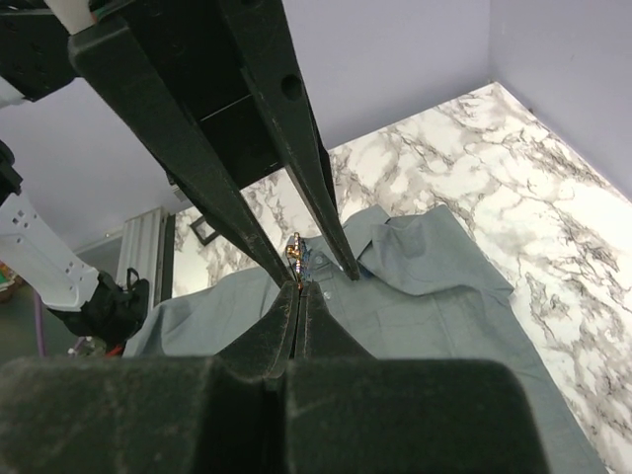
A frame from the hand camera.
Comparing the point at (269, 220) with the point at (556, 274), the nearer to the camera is the point at (556, 274).
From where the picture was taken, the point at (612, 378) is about 0.410 meters away.
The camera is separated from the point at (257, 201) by 0.763 meters.
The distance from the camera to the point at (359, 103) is 0.764 meters.
